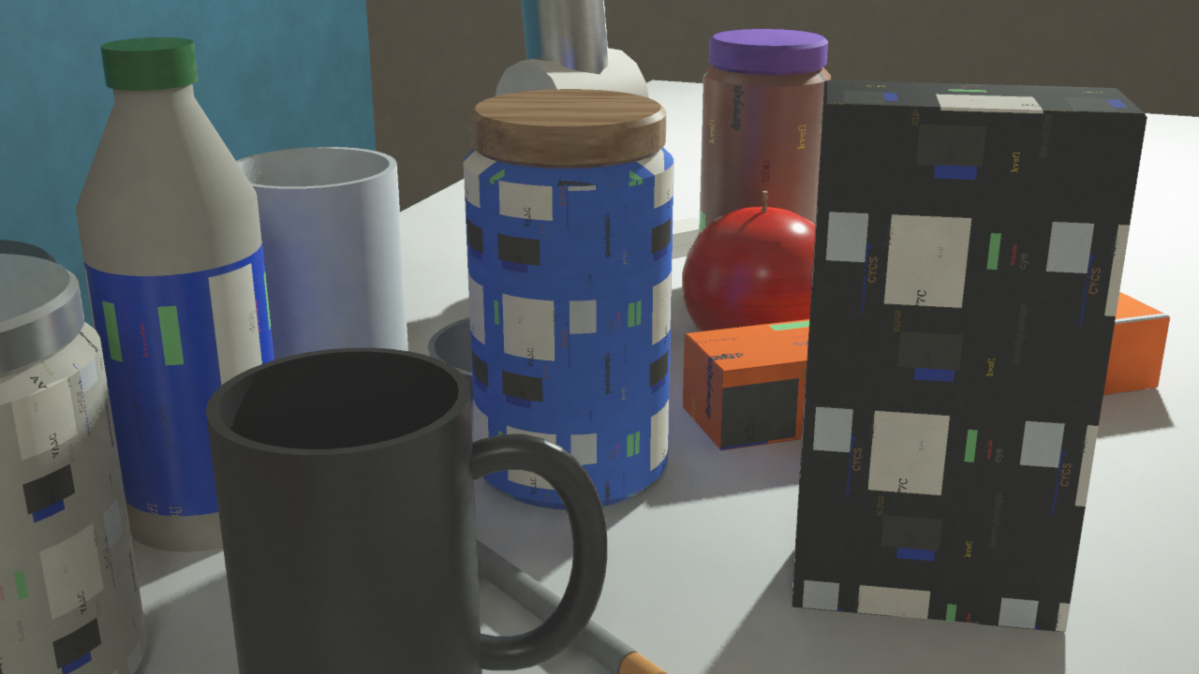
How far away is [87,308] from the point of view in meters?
1.108

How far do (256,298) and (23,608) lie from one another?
5.64 inches

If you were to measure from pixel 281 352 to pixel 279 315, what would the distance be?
17 mm

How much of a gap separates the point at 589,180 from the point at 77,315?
6.88 inches

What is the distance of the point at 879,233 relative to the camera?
15.04 inches

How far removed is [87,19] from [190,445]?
73.7 cm

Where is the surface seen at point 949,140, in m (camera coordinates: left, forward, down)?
(-0.101, 0.369, -0.057)

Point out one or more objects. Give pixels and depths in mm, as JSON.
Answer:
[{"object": "mug", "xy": [376, 519], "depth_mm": 312}, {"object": "box", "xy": [959, 344], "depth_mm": 391}]

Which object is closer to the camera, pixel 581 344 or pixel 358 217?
pixel 581 344

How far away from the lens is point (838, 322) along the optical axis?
0.394 meters

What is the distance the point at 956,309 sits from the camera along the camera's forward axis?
387 mm

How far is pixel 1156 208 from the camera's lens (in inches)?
35.18

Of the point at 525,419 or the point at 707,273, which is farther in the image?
the point at 707,273

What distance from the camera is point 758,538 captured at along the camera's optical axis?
18.80 inches

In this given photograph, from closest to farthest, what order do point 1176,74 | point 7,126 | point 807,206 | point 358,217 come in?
point 358,217
point 807,206
point 7,126
point 1176,74

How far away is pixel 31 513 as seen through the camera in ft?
1.131

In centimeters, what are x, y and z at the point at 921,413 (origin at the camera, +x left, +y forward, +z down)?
(-10.1, 40.1, 2.4)

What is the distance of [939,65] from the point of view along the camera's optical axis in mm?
3617
